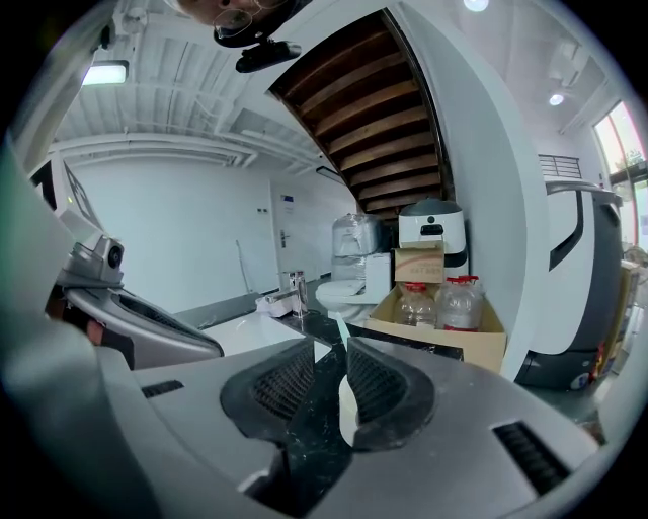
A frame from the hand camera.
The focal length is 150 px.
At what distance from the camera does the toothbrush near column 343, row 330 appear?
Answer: 19.3 cm or so.
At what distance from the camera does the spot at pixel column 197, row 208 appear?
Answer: 179.9 cm or so.
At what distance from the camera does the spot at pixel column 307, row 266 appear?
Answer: 339.3 cm or so.
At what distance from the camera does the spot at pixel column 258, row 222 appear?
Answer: 252.2 cm or so.
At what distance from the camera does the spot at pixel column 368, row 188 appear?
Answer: 219.1 cm or so.
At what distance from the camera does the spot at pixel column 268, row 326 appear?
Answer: 50.6 cm or so.
